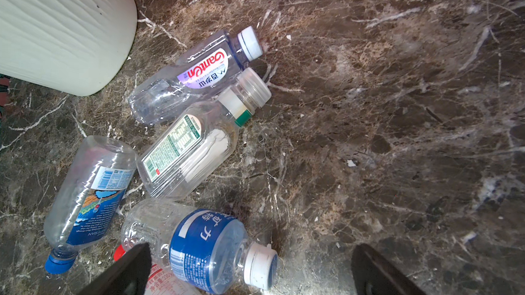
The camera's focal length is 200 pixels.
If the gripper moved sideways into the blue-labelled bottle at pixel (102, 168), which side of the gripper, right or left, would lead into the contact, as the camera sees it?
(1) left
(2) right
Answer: (1)
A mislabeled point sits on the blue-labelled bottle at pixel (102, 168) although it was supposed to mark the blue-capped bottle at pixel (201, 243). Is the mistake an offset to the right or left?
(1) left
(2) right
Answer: (1)
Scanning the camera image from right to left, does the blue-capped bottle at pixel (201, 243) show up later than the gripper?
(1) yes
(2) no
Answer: (1)
